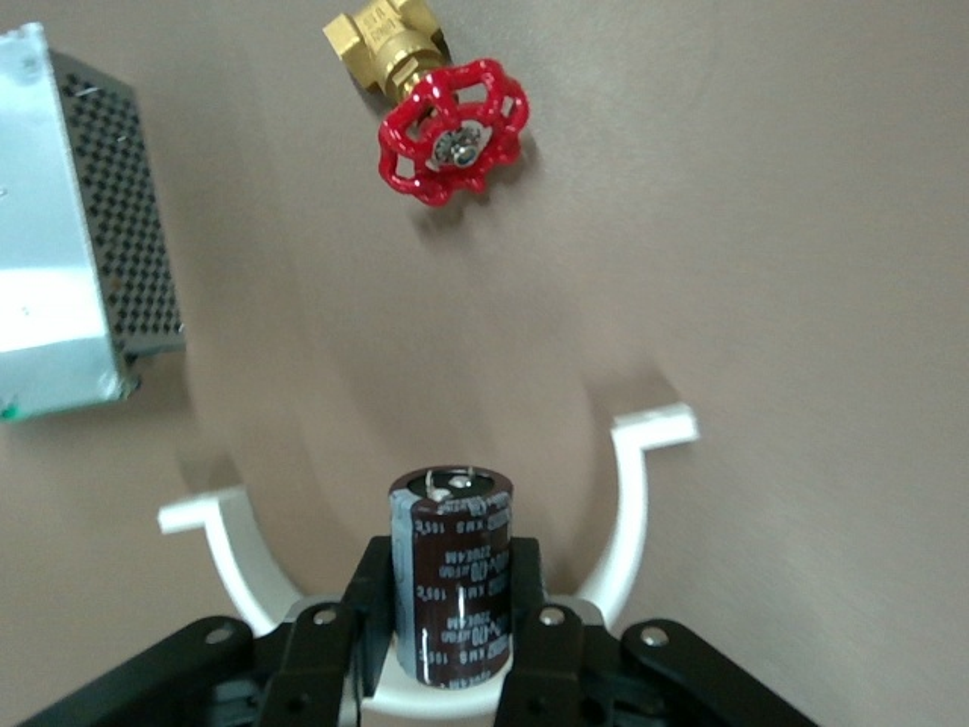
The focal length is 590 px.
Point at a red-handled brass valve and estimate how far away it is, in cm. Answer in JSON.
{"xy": [451, 131], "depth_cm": 17.1}
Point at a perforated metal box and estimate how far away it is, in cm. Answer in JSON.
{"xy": [67, 288], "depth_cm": 20.3}
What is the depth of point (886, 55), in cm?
18.6
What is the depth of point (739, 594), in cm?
20.9
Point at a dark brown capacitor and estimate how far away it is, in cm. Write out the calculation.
Pixel: (451, 577)
Endpoints: (451, 465), (451, 688)
Apparent span = 688 - 465 = 223 px
True span: about 5.2 cm
Distance from the camera = focal length * true span / apparent span = 590 * 5.2 / 223 = 13.8 cm
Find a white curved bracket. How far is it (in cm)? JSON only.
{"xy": [642, 508], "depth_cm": 18.8}
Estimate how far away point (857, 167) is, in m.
0.190
